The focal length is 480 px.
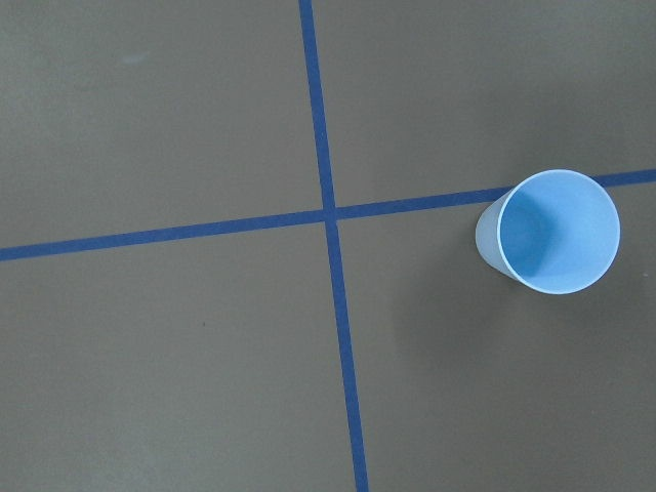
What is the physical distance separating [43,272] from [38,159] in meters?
0.09

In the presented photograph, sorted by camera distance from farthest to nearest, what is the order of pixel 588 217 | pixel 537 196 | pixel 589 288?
pixel 589 288 > pixel 537 196 > pixel 588 217

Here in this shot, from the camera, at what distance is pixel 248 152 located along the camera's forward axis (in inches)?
15.25

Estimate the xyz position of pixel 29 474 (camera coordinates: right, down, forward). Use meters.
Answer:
(-0.248, 0.188, 0.393)

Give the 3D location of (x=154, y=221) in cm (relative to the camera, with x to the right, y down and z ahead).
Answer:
(-14.2, -2.1, 38.9)

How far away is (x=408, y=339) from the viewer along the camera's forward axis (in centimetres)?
38.6

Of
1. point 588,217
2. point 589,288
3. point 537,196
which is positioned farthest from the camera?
point 589,288

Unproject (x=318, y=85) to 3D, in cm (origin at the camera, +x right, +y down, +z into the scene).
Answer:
(-0.8, -13.2, 38.6)

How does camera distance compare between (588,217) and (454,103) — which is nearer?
(588,217)

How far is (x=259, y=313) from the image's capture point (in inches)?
15.28

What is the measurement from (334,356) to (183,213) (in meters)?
0.17

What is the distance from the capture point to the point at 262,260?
38.8 centimetres

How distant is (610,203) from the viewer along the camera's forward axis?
0.30 meters

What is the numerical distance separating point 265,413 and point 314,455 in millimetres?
52

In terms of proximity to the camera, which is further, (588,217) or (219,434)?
(219,434)

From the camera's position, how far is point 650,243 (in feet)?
1.25

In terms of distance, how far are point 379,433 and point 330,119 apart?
258mm

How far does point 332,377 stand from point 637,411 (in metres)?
0.25

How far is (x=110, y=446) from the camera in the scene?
39.1 centimetres

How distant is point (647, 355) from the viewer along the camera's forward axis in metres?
0.38

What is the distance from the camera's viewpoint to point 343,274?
1.268 feet

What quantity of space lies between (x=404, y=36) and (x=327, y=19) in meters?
0.06

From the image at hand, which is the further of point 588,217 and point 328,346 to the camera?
point 328,346
